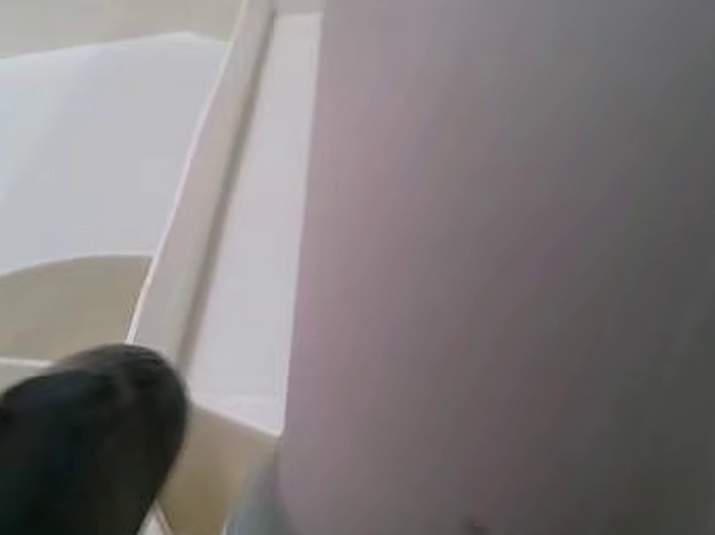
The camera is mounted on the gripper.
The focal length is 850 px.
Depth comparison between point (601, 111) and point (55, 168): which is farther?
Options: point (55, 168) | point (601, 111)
point (55, 168)
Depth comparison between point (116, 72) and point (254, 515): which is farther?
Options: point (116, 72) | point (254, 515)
point (116, 72)
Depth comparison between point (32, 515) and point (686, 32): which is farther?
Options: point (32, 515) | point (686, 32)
point (32, 515)
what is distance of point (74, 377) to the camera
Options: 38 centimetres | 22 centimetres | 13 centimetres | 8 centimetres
8 centimetres
